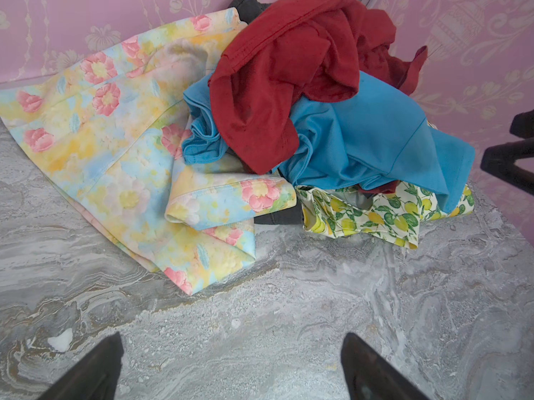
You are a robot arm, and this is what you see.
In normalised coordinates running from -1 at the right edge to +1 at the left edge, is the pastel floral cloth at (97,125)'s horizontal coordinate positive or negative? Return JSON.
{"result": "positive"}
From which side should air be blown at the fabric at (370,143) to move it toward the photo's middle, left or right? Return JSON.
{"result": "right"}
